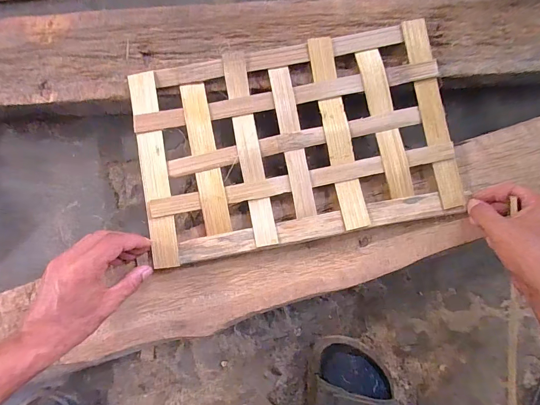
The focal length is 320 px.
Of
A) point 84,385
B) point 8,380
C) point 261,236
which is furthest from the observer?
point 84,385

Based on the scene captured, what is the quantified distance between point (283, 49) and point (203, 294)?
0.301m

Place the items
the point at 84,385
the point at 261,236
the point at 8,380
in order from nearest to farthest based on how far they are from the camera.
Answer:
the point at 8,380, the point at 261,236, the point at 84,385

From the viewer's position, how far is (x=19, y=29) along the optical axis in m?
0.387

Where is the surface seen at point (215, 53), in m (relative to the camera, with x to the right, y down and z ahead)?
(-0.067, -0.182, 0.397)

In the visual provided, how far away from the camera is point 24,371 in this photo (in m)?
0.267

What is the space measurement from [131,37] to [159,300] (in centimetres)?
31.4

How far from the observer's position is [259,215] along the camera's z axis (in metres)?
0.368

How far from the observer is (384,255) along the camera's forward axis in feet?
1.237

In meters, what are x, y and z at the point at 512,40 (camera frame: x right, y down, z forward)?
(0.295, -0.197, 0.394)

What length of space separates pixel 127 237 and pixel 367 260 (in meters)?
0.264

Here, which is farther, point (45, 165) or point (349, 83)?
point (45, 165)

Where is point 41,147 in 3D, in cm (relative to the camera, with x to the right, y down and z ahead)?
(-29.9, -7.2, 42.4)

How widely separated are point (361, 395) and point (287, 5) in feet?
1.528

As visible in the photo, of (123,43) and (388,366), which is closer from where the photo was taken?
(123,43)

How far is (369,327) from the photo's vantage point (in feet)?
1.393

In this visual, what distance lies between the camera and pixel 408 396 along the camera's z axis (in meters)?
0.426

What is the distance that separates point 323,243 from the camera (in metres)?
0.379

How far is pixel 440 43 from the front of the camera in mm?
393

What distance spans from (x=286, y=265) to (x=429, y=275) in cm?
20.0

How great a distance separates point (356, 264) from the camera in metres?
0.376

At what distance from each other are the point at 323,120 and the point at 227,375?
0.344 metres

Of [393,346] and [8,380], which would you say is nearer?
[8,380]
